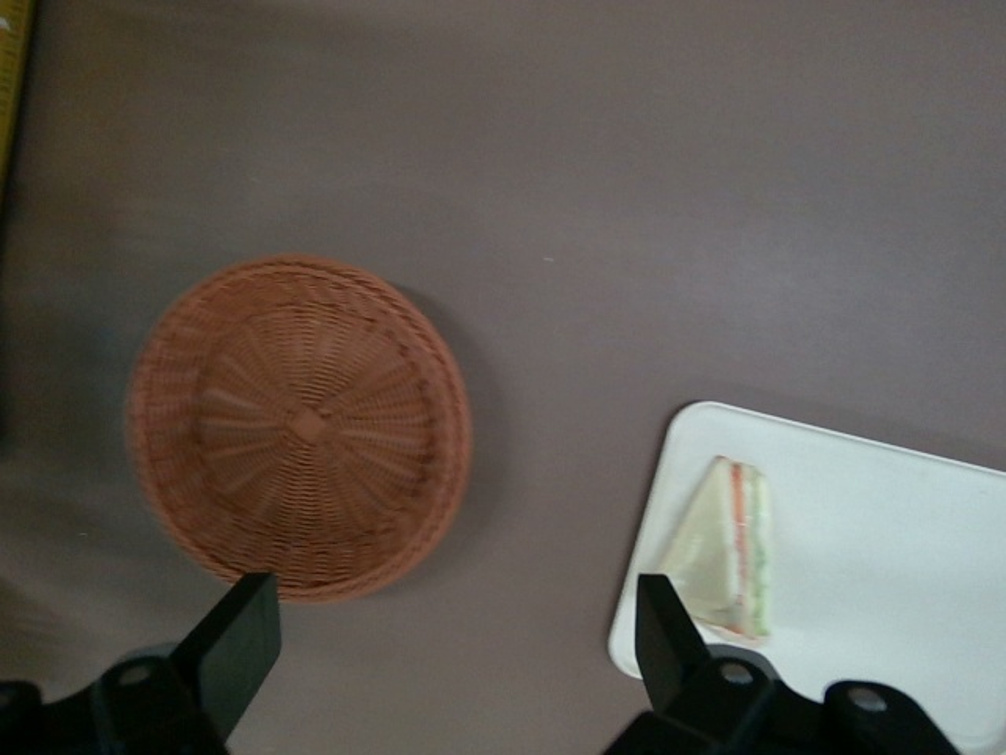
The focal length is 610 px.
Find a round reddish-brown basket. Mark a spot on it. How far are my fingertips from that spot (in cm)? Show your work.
Where the fingertips would meet: at (462, 581), depth ≈ 16.3 cm
Round reddish-brown basket: at (302, 420), depth ≈ 54.3 cm
Forward = object depth - fingertip depth = 54.3 - 16.3 = 38.0 cm
Right of the fingertips ≈ -17.0 cm
Down from the fingertips ≈ -2.1 cm
Distance = √(forward² + right² + down²) = √(38.0² + (-17.0)² + (-2.1)²) = 41.7 cm
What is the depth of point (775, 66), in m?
0.500
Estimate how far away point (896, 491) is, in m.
0.534
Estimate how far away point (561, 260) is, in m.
0.528
